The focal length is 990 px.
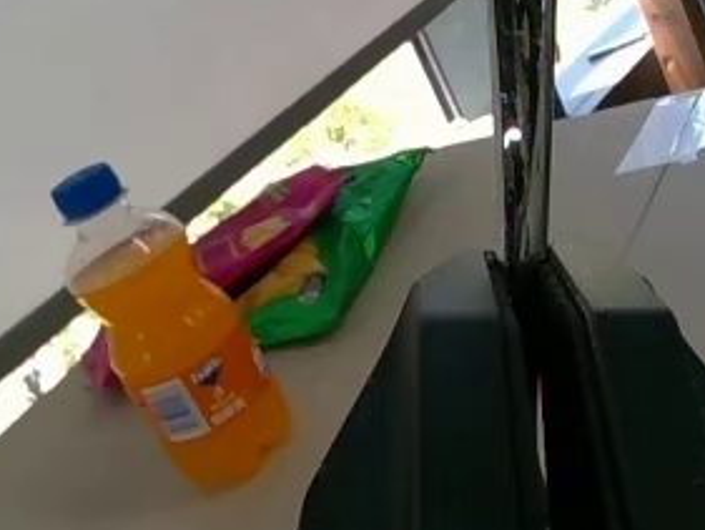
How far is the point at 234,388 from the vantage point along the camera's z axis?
18.04 inches

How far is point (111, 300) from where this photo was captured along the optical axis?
43.9 cm

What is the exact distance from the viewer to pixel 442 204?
658mm

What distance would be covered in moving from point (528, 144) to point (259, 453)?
0.395m

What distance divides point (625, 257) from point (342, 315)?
16.7 centimetres

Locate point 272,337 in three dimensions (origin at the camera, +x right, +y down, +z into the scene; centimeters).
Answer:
(-4.5, 4.1, 57.9)

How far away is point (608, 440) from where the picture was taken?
0.067 m

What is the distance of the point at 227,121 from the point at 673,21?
86.3 centimetres

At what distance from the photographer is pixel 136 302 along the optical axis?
1.447 feet

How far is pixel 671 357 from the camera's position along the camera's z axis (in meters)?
0.073

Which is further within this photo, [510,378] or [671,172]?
[671,172]

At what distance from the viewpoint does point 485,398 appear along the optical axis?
0.069 metres

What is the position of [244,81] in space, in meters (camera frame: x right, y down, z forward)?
(-0.108, -0.187, 1.017)

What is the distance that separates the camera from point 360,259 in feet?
1.975

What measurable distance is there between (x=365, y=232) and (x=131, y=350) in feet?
0.680

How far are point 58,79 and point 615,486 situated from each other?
2.792 ft

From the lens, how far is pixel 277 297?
1.921 feet

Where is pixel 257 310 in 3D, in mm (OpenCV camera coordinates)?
(-54, 26, 590)

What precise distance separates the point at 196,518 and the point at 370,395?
410 millimetres
